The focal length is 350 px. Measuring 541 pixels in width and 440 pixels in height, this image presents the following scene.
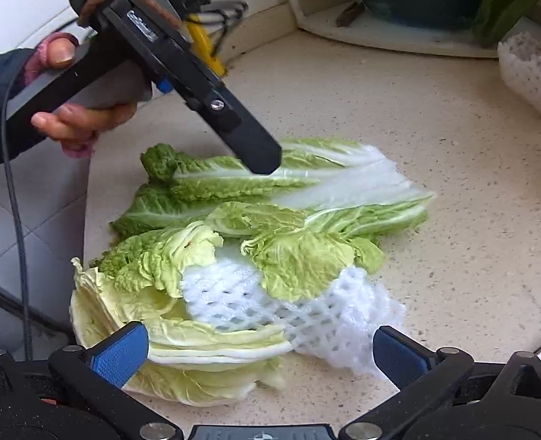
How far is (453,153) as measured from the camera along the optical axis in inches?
9.29

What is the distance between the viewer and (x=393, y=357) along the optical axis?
10.1 cm

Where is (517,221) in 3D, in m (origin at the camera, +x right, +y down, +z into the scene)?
(0.162, -0.003, 0.188)

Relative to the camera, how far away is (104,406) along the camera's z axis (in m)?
0.06

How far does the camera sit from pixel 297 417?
16.0 cm

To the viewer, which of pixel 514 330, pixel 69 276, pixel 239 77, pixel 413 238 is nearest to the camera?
pixel 514 330

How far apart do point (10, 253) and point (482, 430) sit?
0.68 meters

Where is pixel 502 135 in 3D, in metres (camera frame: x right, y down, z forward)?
(0.185, -0.072, 0.231)

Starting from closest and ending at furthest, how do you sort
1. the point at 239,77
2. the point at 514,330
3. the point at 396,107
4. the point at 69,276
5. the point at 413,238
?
the point at 514,330 → the point at 413,238 → the point at 396,107 → the point at 239,77 → the point at 69,276

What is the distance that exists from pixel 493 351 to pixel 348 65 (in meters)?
0.31

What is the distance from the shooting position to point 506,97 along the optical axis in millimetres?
253

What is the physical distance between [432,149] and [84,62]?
24.7 cm

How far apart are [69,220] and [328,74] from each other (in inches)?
17.98

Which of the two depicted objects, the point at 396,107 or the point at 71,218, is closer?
the point at 396,107

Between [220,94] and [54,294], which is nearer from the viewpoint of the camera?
[220,94]

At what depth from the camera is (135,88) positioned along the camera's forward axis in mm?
187

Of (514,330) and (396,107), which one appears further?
(396,107)

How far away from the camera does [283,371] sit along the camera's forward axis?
17.6cm

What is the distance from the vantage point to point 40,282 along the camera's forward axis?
0.57 m

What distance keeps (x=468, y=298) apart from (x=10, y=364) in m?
0.21

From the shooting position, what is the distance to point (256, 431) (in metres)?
0.06

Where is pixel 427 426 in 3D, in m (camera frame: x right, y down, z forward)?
(0.030, 0.038, 0.053)

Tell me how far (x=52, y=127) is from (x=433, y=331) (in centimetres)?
25.8
